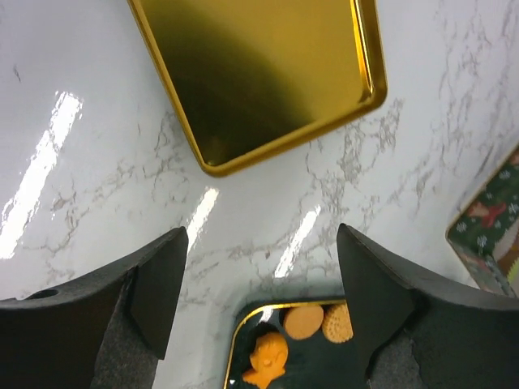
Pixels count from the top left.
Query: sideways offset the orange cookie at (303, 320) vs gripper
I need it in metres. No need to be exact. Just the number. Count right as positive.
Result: 0.04
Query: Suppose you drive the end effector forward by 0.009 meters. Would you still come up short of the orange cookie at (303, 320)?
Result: Yes
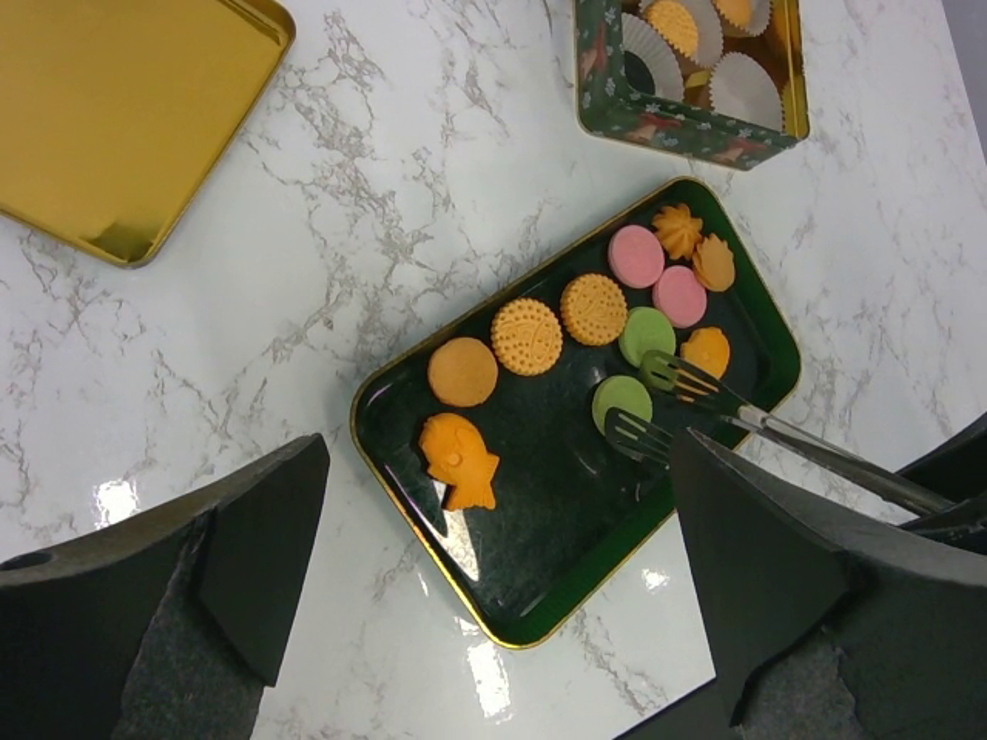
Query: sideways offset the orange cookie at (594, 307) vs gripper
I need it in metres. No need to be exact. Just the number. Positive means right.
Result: 0.06
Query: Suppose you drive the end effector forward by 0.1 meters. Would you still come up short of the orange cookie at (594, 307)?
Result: Yes
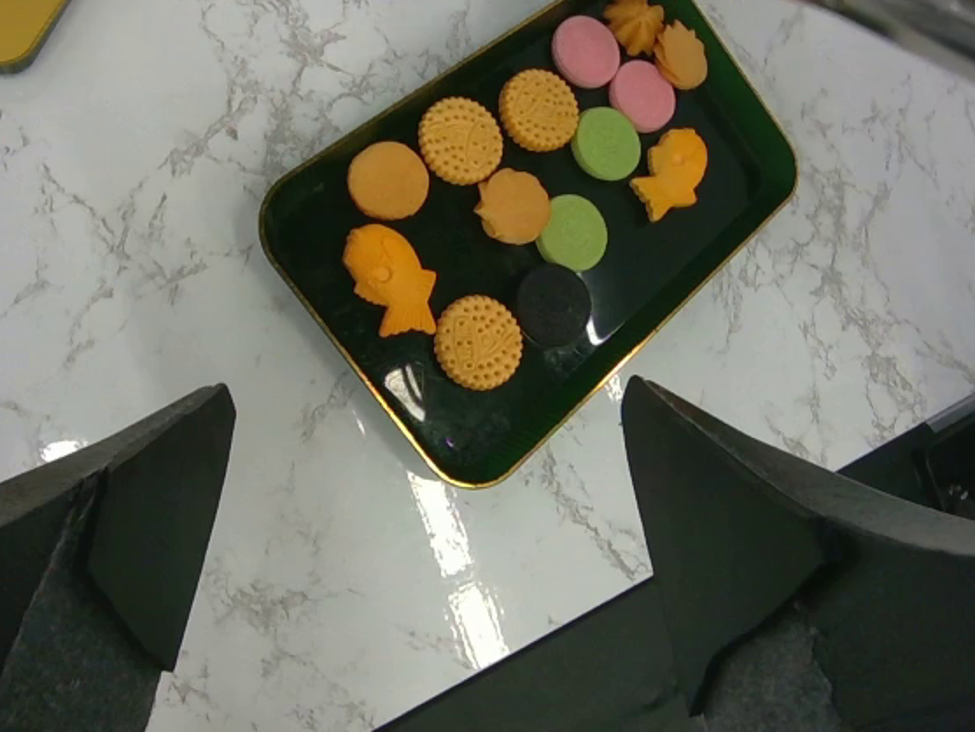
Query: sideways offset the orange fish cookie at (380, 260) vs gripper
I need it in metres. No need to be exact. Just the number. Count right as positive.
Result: -0.02
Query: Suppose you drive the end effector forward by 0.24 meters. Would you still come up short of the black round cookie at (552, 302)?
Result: No
